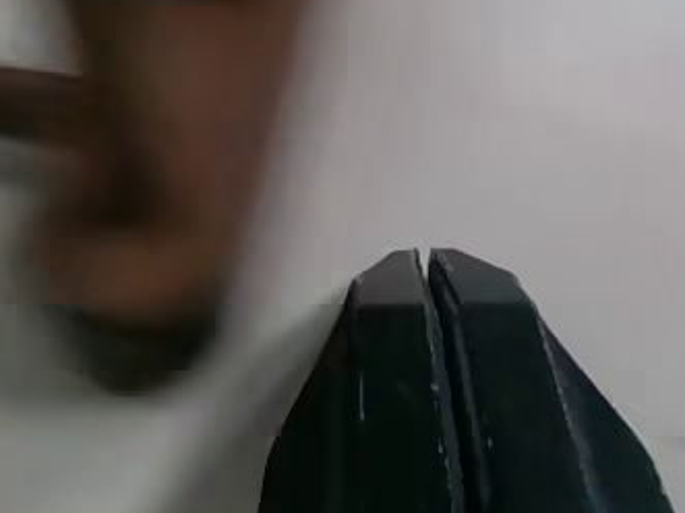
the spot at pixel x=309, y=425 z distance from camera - 3 in
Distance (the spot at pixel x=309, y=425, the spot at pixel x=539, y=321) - 1 in
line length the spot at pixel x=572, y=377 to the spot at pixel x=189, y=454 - 2 in
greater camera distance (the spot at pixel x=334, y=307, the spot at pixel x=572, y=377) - the spot at pixel x=334, y=307
